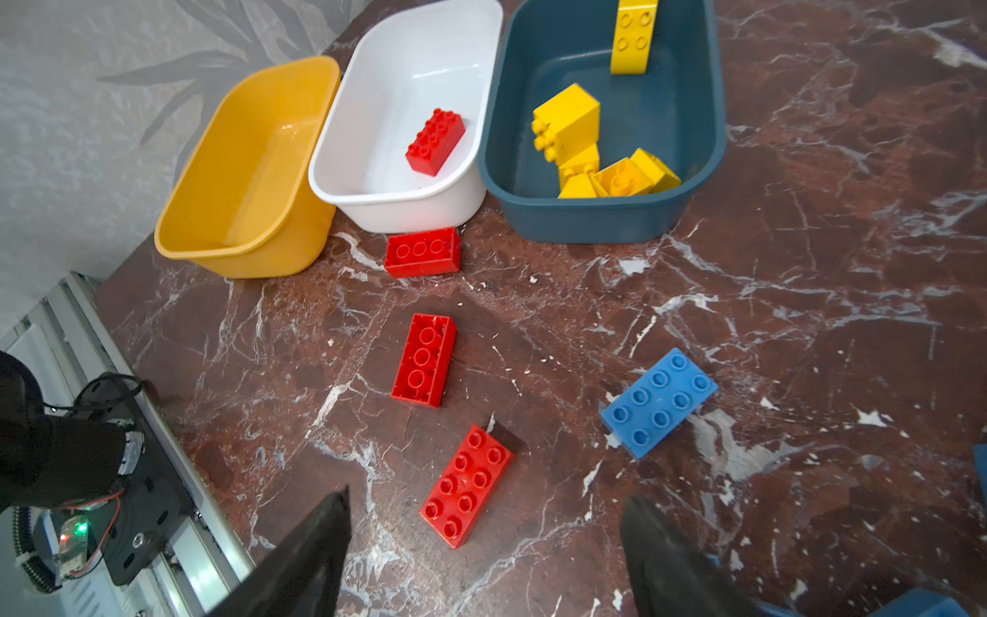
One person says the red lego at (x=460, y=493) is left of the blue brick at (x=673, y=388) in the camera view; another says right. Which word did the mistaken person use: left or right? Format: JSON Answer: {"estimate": "right"}
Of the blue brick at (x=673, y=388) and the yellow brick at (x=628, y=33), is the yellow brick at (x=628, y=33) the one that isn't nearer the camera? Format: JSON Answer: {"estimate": "yes"}
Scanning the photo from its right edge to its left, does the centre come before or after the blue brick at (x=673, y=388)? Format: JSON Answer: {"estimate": "after"}
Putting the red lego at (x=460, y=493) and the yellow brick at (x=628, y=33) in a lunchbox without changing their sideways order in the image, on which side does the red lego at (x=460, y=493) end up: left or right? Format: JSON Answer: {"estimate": "left"}
